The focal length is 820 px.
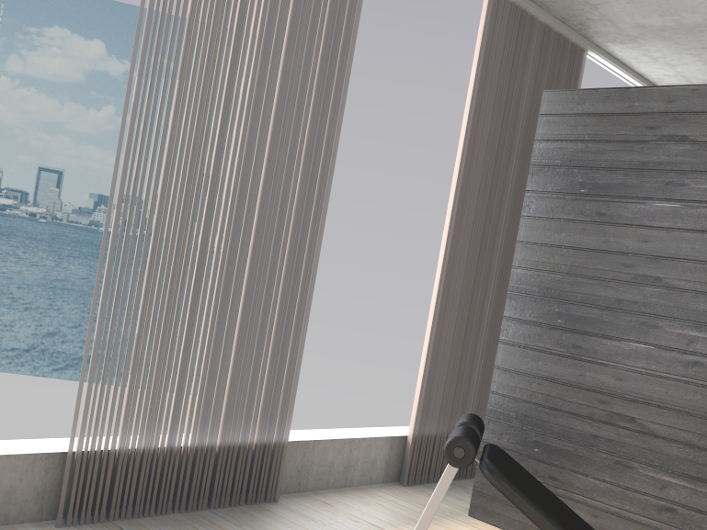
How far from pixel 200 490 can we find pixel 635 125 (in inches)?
98.4

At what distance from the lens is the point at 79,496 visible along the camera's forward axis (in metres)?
2.97

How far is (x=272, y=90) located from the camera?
135 inches

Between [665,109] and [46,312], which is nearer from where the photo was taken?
[665,109]

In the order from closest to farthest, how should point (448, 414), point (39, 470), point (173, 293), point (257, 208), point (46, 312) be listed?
point (39, 470) → point (173, 293) → point (257, 208) → point (448, 414) → point (46, 312)

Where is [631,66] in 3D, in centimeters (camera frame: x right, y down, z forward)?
(185, -132, 555)

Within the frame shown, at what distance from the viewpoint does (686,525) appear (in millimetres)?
3359

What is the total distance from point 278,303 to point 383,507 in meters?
1.16

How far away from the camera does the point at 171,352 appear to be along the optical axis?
3.20 m

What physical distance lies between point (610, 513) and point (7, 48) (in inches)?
1234

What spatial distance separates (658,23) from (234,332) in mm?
3023

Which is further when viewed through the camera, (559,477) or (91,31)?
(91,31)

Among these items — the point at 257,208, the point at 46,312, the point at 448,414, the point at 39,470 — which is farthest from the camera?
the point at 46,312

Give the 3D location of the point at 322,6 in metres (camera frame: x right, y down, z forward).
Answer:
(-0.14, -1.13, 3.60)

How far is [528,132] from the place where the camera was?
4.86 m

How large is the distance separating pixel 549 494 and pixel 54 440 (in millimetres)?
1916

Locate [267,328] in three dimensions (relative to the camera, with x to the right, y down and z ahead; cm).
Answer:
(-38, 28, 360)

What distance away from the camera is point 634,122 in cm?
373

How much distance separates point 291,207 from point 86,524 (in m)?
1.54

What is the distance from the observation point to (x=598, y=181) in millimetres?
3817

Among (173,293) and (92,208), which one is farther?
(92,208)

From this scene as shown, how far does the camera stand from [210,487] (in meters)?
3.47

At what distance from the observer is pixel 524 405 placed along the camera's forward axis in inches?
154
